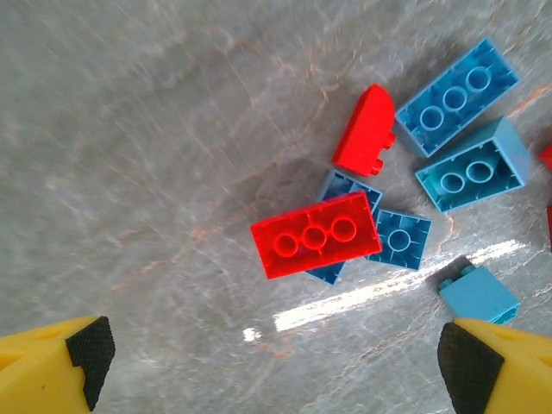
Sorting the loose bricks at column 472, row 172 and the red brick at column 314, row 235 by pixel x in ascending order, which comes first, the red brick at column 314, row 235 or the loose bricks at column 472, row 172?
the red brick
Which half, bottom or top, does the loose bricks at column 472, row 172 occupy after the frame is given a three-quarter turn anticlockwise?
bottom
If you swept your eyes down from the top edge of the picture, which of the loose bricks at column 472, row 172 or the red brick at column 314, row 235 would you come to first?
the loose bricks
In image coordinates where y increases downward, which object has the bigger y value: the loose bricks at column 472, row 172 or the red brick at column 314, row 235?
the red brick
